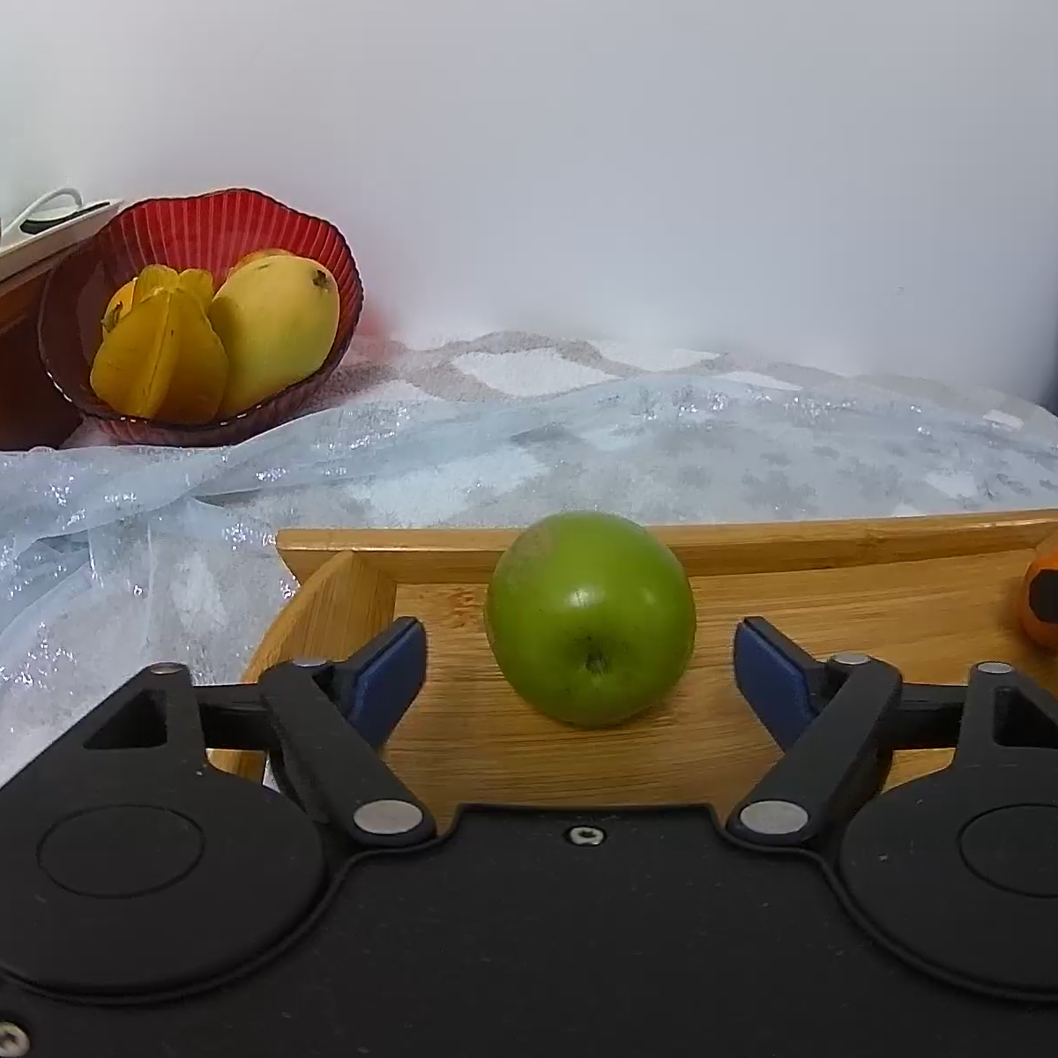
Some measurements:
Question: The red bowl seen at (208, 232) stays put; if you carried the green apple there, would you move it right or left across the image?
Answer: left

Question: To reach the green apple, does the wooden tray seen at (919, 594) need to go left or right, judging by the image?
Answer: left

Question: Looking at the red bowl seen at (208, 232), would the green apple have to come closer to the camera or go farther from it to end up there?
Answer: farther

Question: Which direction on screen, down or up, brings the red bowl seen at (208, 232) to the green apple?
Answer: down

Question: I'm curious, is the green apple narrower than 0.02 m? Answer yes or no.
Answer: No.

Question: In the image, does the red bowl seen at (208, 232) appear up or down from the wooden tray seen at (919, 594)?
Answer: up

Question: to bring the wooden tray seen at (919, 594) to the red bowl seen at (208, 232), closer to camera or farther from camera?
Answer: farther

